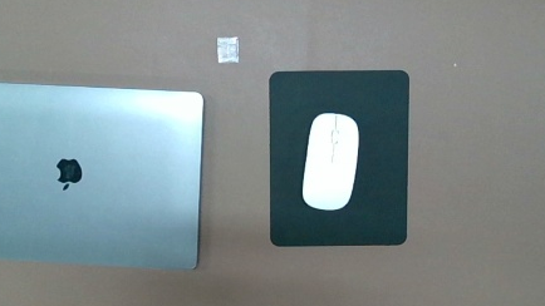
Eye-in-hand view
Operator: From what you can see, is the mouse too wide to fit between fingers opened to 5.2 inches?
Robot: Nope.
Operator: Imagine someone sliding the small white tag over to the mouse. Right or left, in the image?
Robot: Right.
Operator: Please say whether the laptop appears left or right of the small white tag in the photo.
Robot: Left.
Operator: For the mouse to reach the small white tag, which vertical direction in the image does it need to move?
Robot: Up.
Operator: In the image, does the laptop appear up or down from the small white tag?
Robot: Down.
